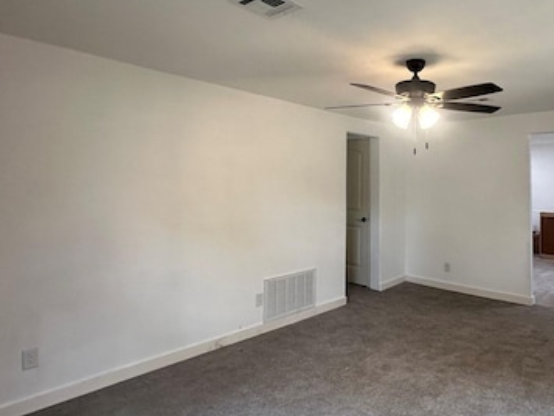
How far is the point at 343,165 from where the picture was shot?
16.3 feet

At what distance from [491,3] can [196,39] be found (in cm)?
175

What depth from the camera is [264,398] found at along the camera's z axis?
118 inches

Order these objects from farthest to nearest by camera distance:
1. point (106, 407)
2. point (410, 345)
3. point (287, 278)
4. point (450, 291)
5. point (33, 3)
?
point (450, 291) > point (287, 278) > point (410, 345) > point (106, 407) > point (33, 3)

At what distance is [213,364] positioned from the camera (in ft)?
11.8

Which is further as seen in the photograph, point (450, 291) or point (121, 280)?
point (450, 291)

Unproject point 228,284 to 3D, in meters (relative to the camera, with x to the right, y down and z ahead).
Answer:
(-0.39, 0.69, 4.01)

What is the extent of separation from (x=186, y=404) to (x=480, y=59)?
3071mm

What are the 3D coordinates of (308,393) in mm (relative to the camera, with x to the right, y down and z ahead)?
(257, 1282, 2993)

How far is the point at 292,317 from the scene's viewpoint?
14.7ft

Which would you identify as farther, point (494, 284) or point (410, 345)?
point (494, 284)

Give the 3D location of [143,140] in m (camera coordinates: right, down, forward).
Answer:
(-0.99, -0.55, 3.43)

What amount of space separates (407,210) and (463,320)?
2.04m

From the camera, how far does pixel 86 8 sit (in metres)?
2.27

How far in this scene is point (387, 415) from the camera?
104 inches

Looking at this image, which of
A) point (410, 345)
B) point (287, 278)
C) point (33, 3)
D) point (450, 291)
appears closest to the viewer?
point (33, 3)

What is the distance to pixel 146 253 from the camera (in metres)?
3.52

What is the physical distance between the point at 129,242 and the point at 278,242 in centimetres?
148

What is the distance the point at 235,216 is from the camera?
4015 mm

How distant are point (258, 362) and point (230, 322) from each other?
1.93ft

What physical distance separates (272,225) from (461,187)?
273cm

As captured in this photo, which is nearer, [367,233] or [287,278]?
[287,278]

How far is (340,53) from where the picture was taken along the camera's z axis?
2588 mm
